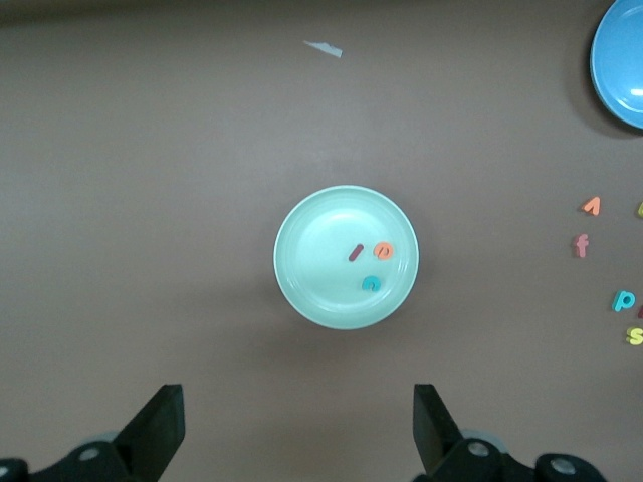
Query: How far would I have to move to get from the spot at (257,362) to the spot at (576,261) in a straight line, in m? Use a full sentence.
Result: The segment joining the spot at (257,362) and the spot at (576,261) has a length of 0.488 meters.
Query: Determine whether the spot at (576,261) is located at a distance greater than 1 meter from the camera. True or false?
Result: False.
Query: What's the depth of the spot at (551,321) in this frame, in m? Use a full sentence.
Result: The spot at (551,321) is at a depth of 0.573 meters.
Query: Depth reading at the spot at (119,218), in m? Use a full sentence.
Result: The range from the camera to the spot at (119,218) is 0.543 meters.
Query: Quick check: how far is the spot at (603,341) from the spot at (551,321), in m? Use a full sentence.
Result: A string stretched from the spot at (603,341) to the spot at (551,321) would measure 0.087 meters.
